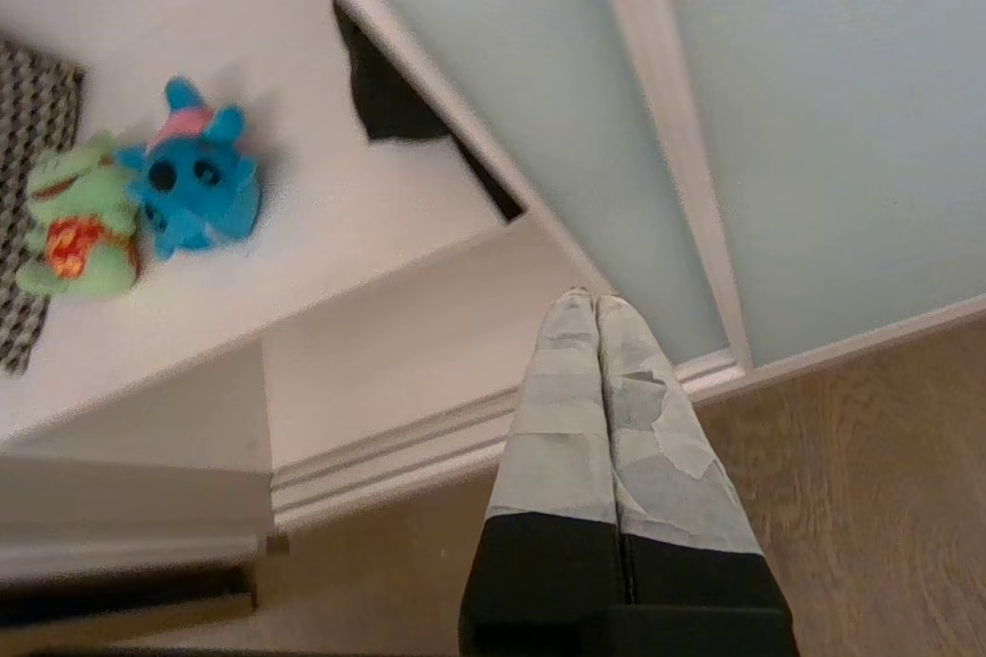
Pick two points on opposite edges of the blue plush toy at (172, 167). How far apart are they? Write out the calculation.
True span ≈ 9.5 cm
Opposite edges: (135, 177), (237, 151)
Span in pixels = √((237 - 135)² + (177 - 151)²) = 105 px
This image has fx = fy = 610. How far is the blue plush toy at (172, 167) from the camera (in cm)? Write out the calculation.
Distance = focal length × true span / span in pixels = 610 × 9.5 / 105 = 55.2 cm
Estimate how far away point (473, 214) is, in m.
0.569
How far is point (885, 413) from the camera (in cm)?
91.1
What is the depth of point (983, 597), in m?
0.806
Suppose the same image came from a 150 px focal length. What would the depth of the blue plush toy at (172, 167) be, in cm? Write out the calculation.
Distance = focal length × true span / span in pixels = 150 × 9.5 / 105 = 13.6 cm
